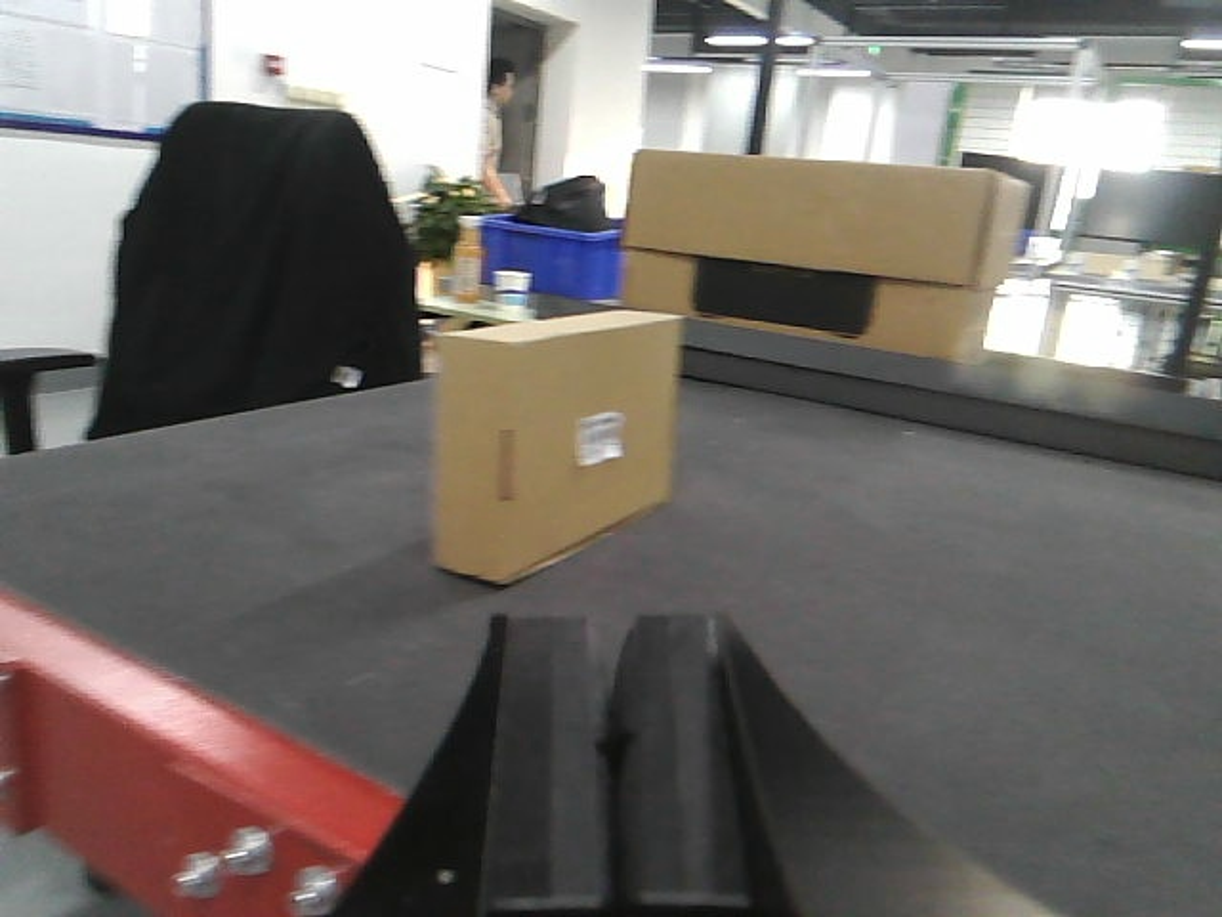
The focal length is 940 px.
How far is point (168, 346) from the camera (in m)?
1.25
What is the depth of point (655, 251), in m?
1.21
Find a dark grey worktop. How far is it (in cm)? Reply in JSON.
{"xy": [917, 554], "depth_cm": 67.7}
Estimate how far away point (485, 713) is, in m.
0.10
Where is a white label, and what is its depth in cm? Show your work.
Pixel: (600, 438)
Edge pixels: (601, 413), (601, 463)
Size in pixels = 463 - 413 = 50 px
Physical size ≈ 3.3 cm
Depth = focal length · physical size / size in pixels = 940 · 3.3 / 50 = 62.0 cm
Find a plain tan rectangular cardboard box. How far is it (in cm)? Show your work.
Pixel: (552, 442)
Edge pixels: (556, 318), (556, 560)
Size in pixels = 560 - 318 = 242 px
Physical size ≈ 15.3 cm
Depth = focal length · physical size / size in pixels = 940 · 15.3 / 242 = 59.4 cm
